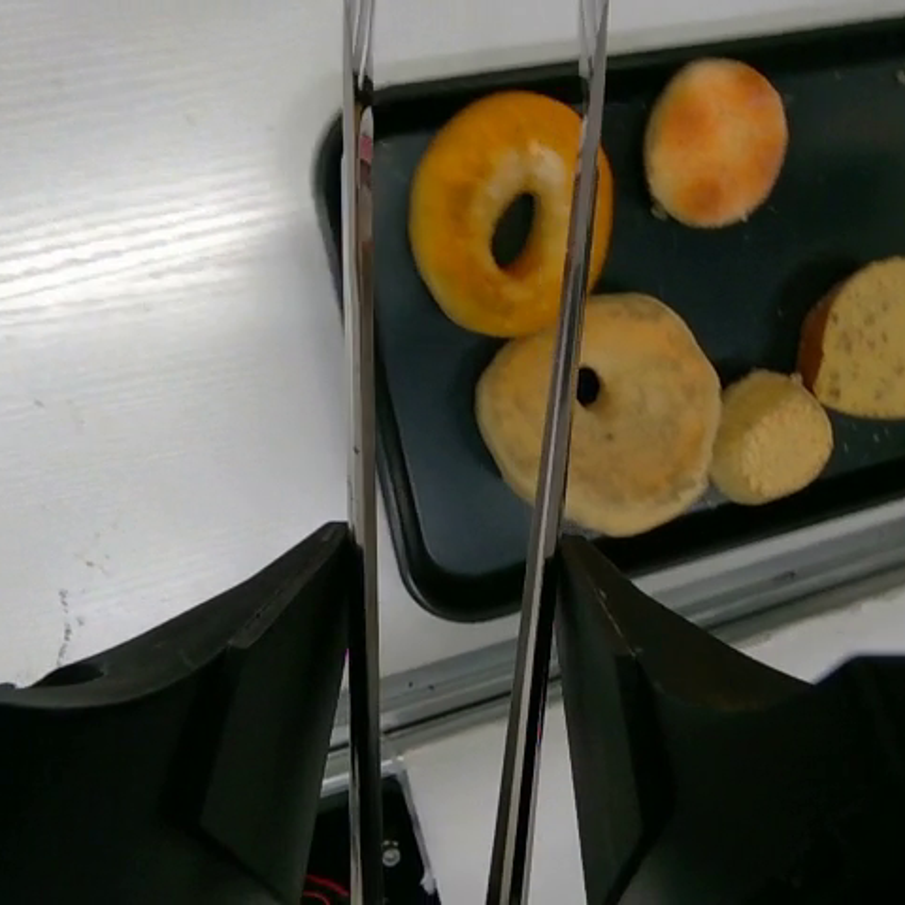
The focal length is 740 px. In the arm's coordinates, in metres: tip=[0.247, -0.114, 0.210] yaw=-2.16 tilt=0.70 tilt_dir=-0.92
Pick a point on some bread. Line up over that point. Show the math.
Bread: pixel (898, 344)
Where the gripper would land: (354, 398)
Error right in the picture ≈ 0.273 m
Error up in the picture ≈ 0.024 m
Picture right, in the arm's axes = (cos(yaw), sin(yaw)) = (cos(-2.16), sin(-2.16)) = (-0.556, -0.831)
Picture up, in the arm's axes = (-sin(yaw), cos(yaw)) = (0.831, -0.556)
Move = error right × picture right + error up × picture up = 0.273 × (-0.556, -0.831) + 0.024 × (0.831, -0.556) = (-0.132, -0.240) m
Target = tip + move = (0.247, -0.114) + (-0.132, -0.240) = (0.115, -0.354) m
Length of the move = √((-0.132)² + (-0.240)²) = 0.274 m
Already lined up (within 0.02 m)? 0.274 ≥ 0.02, so no
